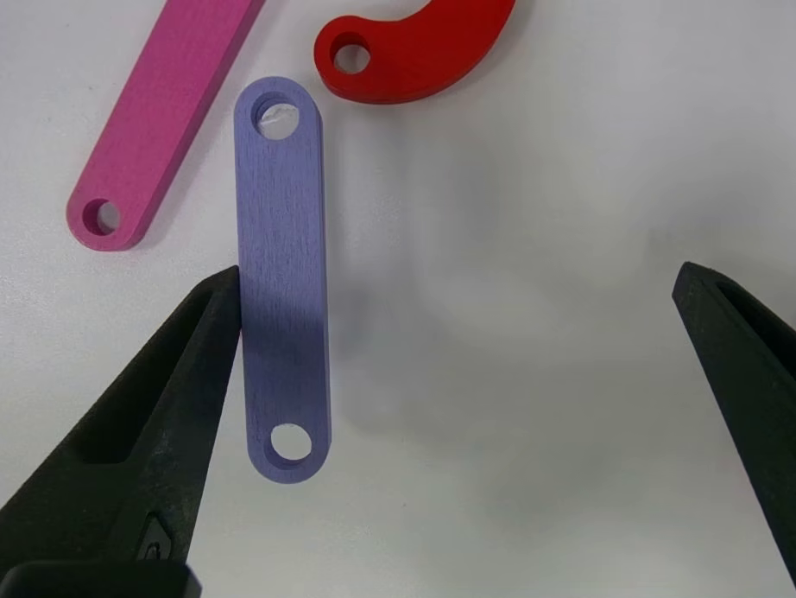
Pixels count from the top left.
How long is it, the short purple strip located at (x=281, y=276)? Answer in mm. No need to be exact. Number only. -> 86
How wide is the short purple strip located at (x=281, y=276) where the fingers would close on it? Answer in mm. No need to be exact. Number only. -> 19
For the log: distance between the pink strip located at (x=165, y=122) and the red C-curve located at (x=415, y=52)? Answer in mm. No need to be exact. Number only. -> 64
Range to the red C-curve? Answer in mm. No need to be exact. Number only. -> 137
